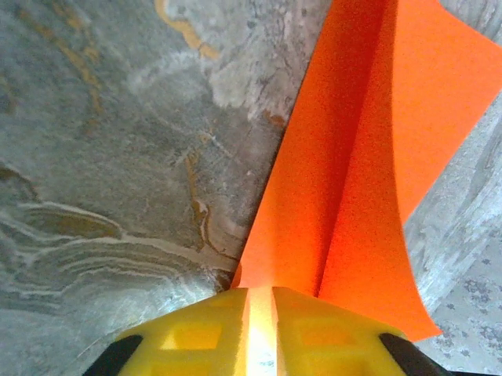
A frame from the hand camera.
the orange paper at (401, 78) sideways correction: right: 4.2 cm
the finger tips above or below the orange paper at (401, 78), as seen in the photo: below
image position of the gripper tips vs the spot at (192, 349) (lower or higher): higher
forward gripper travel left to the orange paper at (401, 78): 2.8 cm
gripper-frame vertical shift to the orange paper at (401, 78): up: 6.2 cm
